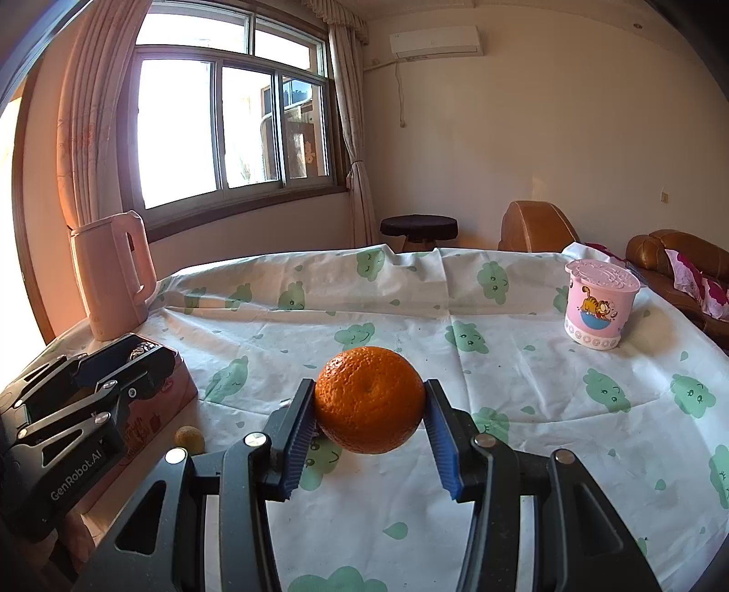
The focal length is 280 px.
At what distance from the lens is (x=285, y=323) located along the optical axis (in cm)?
35.9

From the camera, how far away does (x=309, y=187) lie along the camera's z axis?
1.897 metres

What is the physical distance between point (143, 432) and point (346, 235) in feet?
7.582

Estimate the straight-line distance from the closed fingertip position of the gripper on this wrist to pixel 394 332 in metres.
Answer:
0.196

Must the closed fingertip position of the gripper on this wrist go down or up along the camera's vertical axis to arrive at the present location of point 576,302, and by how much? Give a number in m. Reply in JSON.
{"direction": "up", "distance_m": 0.050}

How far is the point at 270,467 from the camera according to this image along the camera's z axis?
66 mm

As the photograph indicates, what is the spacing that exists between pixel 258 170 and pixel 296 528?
1.875 m

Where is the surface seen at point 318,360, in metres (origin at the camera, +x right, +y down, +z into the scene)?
(-0.051, 0.049, 0.284)

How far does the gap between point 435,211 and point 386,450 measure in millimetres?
2463

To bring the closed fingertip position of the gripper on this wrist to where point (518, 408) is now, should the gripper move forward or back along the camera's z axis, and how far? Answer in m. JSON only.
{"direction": "forward", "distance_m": 0.065}

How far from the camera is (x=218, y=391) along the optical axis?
243 millimetres

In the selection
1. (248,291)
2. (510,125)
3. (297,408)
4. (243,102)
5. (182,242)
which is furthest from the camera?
(510,125)

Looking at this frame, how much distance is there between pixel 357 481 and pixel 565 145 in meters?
2.578

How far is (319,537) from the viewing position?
122 mm

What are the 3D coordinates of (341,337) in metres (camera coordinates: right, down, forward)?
(-0.029, 0.027, 0.321)

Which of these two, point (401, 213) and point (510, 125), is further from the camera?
point (401, 213)

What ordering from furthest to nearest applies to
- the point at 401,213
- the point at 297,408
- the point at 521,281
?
the point at 401,213, the point at 521,281, the point at 297,408

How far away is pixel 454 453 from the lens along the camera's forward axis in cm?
6.9

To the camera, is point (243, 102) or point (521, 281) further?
point (243, 102)

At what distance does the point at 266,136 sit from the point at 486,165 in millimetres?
1717

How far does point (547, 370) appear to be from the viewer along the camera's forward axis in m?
0.232

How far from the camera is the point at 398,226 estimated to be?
1967mm

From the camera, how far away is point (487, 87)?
159.1cm

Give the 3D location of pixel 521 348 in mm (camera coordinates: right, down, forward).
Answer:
(168, 38, 270)

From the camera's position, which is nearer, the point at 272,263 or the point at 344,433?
the point at 344,433

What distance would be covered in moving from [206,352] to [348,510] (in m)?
0.263

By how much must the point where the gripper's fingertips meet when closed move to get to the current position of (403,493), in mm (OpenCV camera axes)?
(22, 76, 18)
